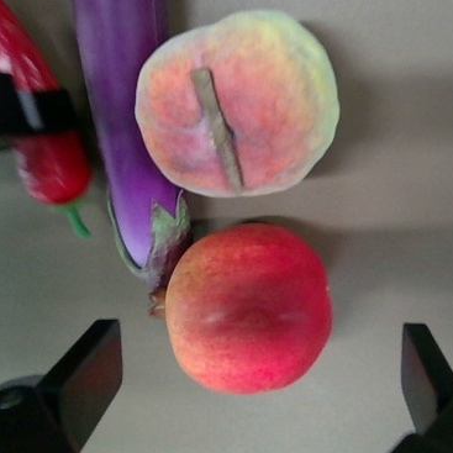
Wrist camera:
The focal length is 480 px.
How wide does the hand have to open to take the round red fruit at pixel (249, 307)? 7.3 centimetres
Compute the depth of the round red fruit at pixel (249, 307) in camera coordinates. 19.6 centimetres
